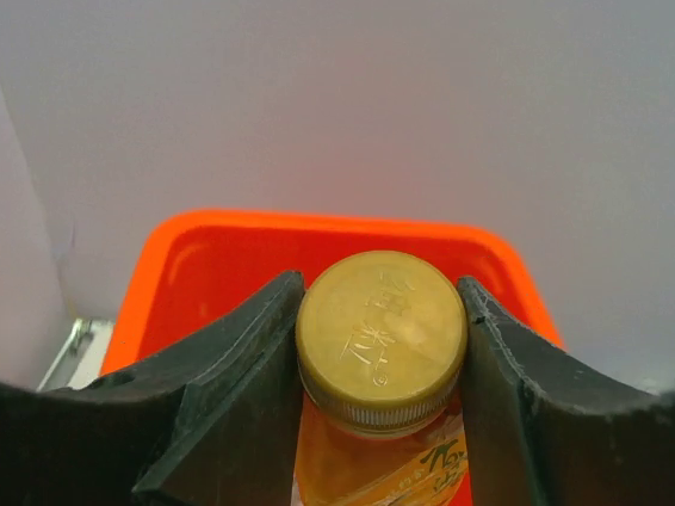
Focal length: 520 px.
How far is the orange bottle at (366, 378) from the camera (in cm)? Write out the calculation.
Physical size ≈ 3.2 cm
Edge pixels: (302, 378), (457, 378)
Size in the image = 457 - 302 = 155 px
Distance from the camera = focal length * physical size / size in the image = 520 * 3.2 / 155 = 10.7 cm
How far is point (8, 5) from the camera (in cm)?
46.1
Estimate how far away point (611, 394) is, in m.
0.066
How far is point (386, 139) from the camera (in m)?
0.547
